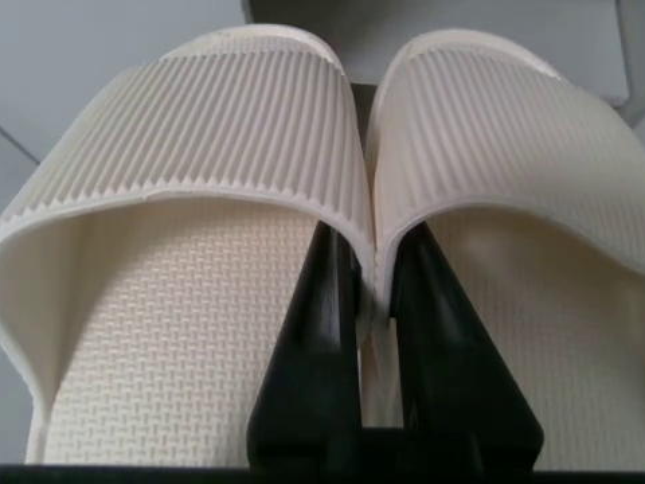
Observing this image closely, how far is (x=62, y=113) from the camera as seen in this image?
1.213ft

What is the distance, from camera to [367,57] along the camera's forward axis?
1.238ft

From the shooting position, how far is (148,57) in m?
0.29

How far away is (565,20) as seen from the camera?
0.34 m

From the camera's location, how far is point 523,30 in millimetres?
350

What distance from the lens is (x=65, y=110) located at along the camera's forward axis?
365mm

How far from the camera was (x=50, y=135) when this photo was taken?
1.323ft
